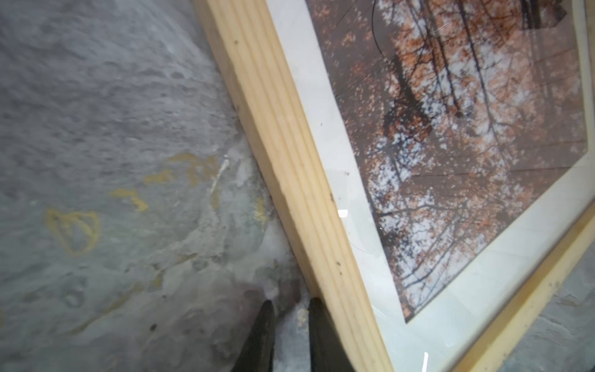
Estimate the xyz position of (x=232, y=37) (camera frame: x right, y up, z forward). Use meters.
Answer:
(-0.022, 0.053, 0.076)

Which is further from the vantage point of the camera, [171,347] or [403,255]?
[403,255]

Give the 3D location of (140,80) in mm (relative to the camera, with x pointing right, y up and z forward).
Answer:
(-56, 39, 77)

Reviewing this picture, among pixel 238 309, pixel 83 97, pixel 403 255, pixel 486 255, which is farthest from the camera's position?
pixel 486 255

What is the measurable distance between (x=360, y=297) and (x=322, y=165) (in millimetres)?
60

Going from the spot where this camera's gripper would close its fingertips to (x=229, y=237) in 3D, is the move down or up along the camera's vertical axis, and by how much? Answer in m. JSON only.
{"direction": "up", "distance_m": 0.032}

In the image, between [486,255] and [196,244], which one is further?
[486,255]

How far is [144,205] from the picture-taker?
7.9 centimetres

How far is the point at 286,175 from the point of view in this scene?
0.08 m

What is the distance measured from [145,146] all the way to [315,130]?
6.8 cm

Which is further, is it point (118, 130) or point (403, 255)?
point (403, 255)

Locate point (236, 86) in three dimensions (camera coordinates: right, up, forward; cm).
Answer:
(-2.1, 3.8, 8.0)

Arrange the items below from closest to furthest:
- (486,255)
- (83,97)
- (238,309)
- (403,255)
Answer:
(83,97) → (238,309) → (403,255) → (486,255)

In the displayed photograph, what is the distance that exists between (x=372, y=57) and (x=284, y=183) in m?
0.08

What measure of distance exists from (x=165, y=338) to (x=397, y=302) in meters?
0.11

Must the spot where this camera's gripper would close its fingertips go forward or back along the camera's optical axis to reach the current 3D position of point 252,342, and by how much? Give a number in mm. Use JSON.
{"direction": "back", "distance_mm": 25}

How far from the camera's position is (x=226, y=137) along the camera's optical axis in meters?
0.09

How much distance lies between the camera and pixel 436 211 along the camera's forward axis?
122mm

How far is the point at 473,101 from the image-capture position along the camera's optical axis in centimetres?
13.2

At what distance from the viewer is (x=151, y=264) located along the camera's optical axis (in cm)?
8.0

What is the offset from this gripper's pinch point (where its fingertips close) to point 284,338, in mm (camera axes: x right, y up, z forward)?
(-2, -16, 8)

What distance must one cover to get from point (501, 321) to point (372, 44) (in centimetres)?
19.0

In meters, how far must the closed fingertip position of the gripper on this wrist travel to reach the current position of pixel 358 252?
0.04

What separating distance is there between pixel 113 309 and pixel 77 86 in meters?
0.07

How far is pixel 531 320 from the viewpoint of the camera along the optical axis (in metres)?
0.15

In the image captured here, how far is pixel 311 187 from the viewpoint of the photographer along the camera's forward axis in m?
0.09

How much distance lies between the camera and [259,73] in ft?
0.26
